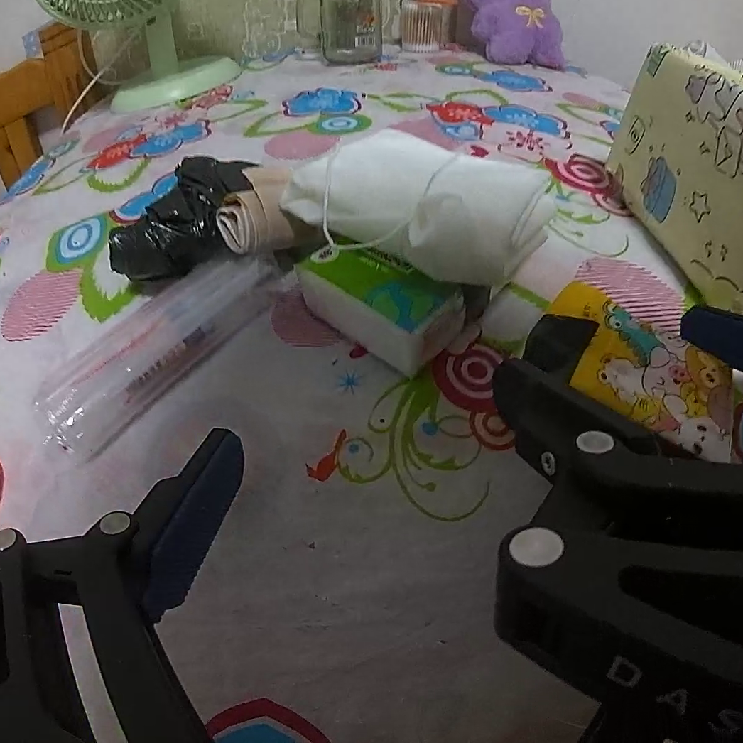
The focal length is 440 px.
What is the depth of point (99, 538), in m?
0.062
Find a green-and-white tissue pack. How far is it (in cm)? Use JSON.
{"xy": [383, 302], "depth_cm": 13.6}
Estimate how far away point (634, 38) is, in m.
0.620
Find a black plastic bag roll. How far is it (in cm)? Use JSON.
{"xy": [177, 224], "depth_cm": 15.6}
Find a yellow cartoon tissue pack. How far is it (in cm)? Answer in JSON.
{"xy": [638, 373], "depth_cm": 11.4}
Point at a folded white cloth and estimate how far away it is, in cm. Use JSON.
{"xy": [432, 203], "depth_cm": 12.5}
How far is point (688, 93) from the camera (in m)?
0.151
